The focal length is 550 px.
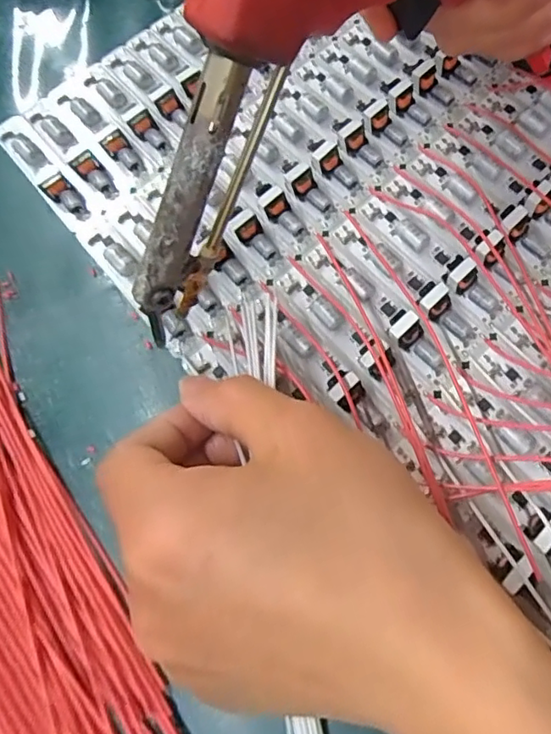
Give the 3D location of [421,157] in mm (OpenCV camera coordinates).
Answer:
(63, -90, 217)

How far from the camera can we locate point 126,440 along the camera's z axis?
179 millimetres

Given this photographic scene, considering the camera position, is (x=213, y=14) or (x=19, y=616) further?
(x=19, y=616)

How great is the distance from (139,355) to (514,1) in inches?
7.44

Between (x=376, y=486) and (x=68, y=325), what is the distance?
0.476 ft

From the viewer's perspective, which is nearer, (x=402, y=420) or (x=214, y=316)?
(x=402, y=420)

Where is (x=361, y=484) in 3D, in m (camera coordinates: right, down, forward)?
(0.023, 0.027, 0.147)

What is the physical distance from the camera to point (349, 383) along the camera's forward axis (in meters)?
0.192

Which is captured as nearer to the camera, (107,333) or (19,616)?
(19,616)

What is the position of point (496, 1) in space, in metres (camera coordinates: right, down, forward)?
(0.076, -0.126, 0.159)

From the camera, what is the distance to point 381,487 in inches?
5.75

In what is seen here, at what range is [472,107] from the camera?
21.7cm

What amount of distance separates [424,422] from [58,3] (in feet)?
0.944

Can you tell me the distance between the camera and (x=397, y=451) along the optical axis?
0.197 m

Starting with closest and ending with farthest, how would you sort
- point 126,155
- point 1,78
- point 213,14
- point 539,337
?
point 213,14, point 539,337, point 126,155, point 1,78

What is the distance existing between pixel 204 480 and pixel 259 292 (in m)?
0.091

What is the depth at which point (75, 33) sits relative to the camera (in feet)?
0.894

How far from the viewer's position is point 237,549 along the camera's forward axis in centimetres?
13.8

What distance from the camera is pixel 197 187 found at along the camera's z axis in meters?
0.164

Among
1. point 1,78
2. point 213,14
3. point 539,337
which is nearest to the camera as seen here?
point 213,14

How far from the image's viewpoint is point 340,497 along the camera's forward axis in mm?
144

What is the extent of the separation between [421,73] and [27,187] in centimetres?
18.1

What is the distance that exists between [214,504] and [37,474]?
105 mm
